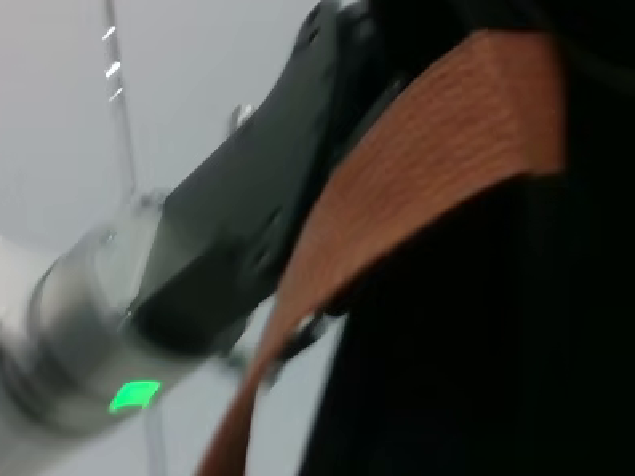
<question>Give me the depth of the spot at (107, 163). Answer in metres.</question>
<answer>0.719 metres</answer>
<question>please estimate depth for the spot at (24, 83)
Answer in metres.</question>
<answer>0.701 metres</answer>
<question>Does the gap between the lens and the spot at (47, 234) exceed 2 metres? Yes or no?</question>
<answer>no</answer>
